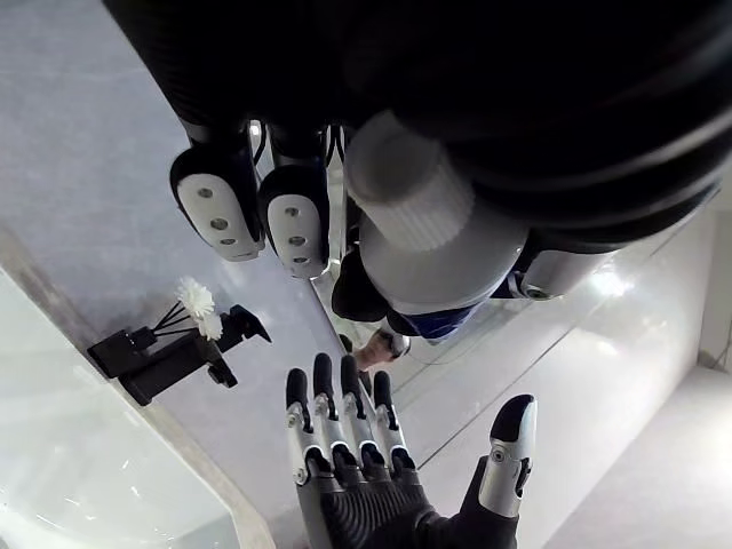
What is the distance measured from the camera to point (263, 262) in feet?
1.78

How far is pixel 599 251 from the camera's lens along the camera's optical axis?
0.08 meters

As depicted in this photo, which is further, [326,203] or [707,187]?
[326,203]

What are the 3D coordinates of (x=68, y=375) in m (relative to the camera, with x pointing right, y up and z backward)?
(-0.272, -0.080, -0.304)

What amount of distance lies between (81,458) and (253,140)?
0.35 m

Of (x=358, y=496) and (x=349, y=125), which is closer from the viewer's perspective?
(x=349, y=125)

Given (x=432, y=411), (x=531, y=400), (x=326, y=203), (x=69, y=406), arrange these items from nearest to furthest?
1. (x=326, y=203)
2. (x=531, y=400)
3. (x=69, y=406)
4. (x=432, y=411)

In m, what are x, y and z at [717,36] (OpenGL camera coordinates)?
(0.040, 0.029, -0.040)

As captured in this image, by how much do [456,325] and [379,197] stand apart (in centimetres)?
4.5

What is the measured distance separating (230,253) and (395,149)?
7.3 cm

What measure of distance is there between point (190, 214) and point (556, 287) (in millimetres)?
100

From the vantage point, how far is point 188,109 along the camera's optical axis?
7.2 centimetres

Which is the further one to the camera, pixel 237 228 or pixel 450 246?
pixel 237 228

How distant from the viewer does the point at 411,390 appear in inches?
31.00

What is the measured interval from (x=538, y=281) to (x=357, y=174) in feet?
0.18

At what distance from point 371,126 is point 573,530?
4.458 ft

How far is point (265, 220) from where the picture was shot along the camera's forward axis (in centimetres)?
10.1

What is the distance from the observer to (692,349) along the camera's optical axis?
1465 millimetres

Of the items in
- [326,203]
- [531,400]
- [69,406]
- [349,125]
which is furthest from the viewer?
[69,406]

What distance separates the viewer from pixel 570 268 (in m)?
0.08

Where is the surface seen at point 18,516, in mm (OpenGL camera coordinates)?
(-302, -195, -283)

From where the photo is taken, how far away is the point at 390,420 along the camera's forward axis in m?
0.21

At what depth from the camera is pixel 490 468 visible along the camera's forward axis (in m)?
0.13
